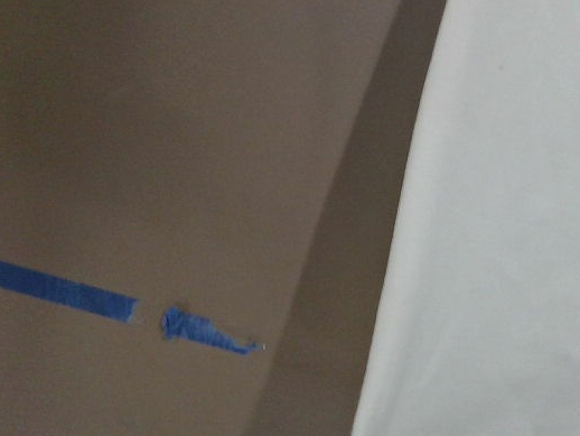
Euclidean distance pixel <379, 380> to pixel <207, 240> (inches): 3
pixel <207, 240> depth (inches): 8
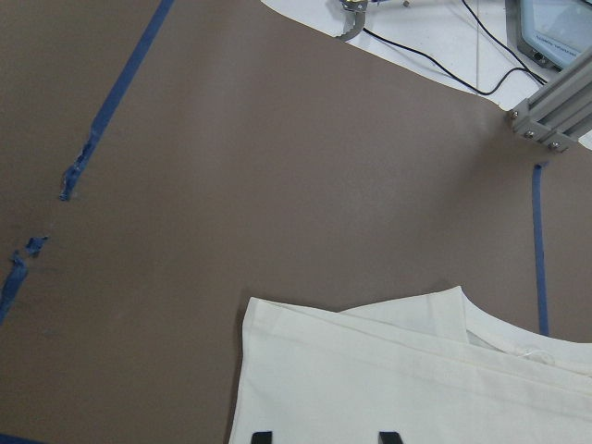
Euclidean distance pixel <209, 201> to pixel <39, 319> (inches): 5
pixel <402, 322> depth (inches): 13
